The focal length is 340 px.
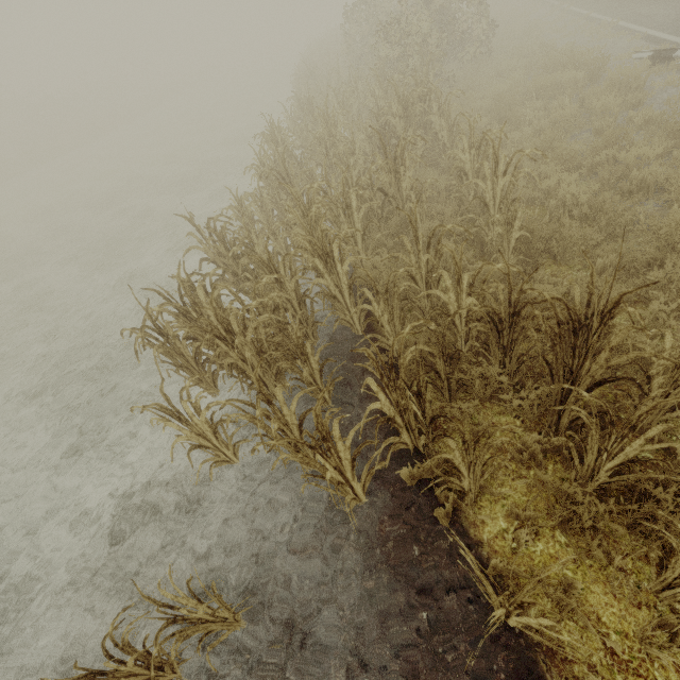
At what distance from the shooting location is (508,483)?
3.27 m

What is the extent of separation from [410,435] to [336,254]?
228 cm

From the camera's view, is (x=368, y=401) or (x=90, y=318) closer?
(x=368, y=401)

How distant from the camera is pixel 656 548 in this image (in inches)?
87.0

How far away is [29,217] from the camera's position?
19391 mm

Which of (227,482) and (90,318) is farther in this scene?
(90,318)

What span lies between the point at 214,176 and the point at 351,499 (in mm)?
15176

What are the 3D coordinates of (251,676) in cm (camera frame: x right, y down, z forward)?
(-75, 285, 288)

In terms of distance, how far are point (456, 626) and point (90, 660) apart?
11.6 ft

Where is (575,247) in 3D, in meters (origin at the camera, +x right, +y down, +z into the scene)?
(3.21, -1.27, 4.64)

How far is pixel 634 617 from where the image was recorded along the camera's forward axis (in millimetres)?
2455

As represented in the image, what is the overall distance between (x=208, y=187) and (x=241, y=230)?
28.3 feet

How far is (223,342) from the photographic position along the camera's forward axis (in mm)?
3945

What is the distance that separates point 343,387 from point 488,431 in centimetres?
189

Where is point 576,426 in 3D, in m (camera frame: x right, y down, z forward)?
(2.31, 0.85, 3.32)

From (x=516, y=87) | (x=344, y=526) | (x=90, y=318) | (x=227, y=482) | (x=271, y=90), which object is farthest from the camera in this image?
(x=271, y=90)

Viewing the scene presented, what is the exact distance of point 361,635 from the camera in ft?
9.34

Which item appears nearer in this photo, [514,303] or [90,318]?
[514,303]

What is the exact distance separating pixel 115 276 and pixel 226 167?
7.96 meters

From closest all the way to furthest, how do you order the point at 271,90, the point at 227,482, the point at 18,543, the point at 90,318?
the point at 227,482, the point at 18,543, the point at 90,318, the point at 271,90

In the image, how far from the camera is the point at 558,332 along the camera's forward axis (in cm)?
268
